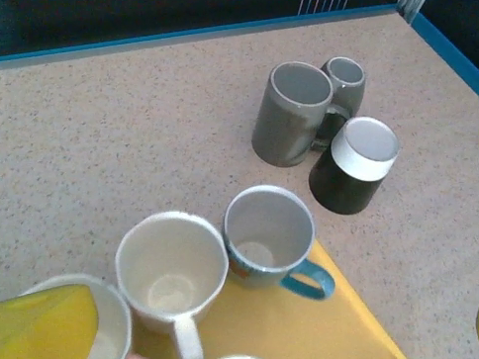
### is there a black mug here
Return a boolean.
True

